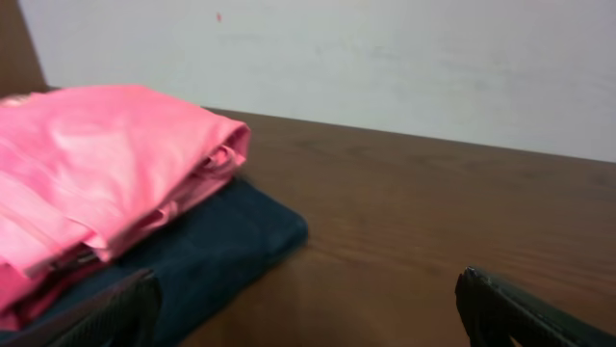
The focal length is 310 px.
Operator: Is the tool tip left of the navy-blue garment near 218,246?
Robot: No
Operator: Compute the distance along the gripper's forward axis from the finger tips to the navy-blue garment near 218,246. Answer in cm. Number only.
Robot: 12.8
Operator: Give the lateral move that would center the gripper on the fabric near 118,153. Answer in cm. Number only. Positive means left.
Robot: 13.9
Operator: Forward gap along the gripper's pointing direction between gripper tips and the fabric near 118,153, in cm? Number only.
Robot: 13.8
